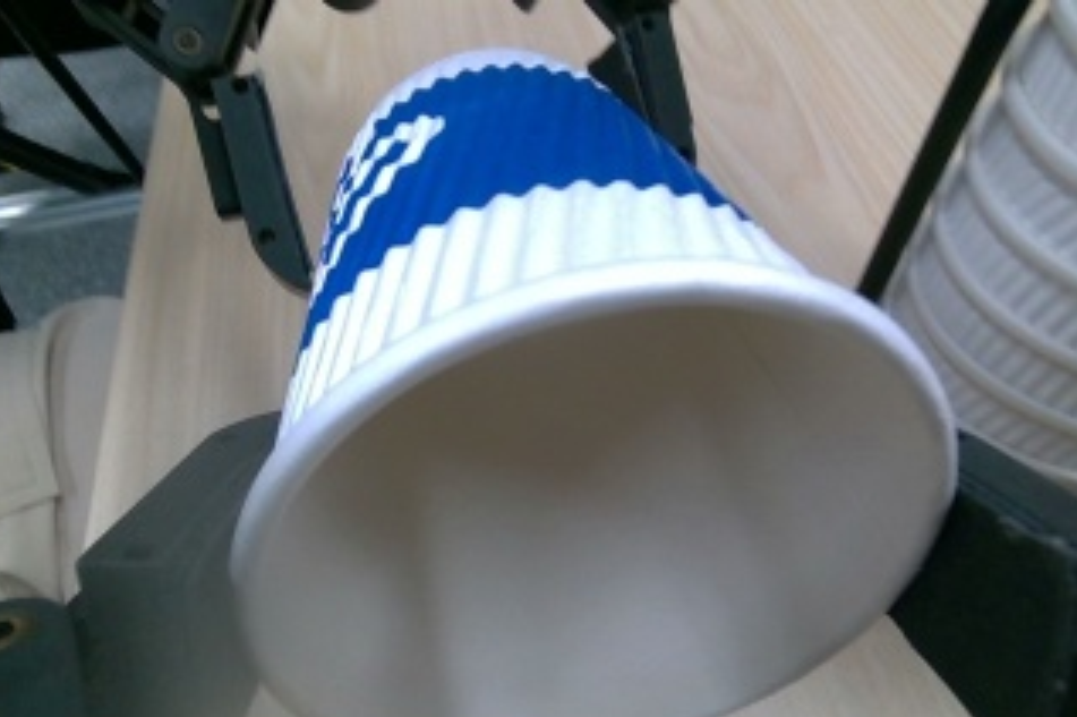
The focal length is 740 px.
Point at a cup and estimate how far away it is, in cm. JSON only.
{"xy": [599, 497], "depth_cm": 9.4}
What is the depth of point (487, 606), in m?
0.092
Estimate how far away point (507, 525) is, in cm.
9.4
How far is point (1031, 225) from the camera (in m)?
0.128
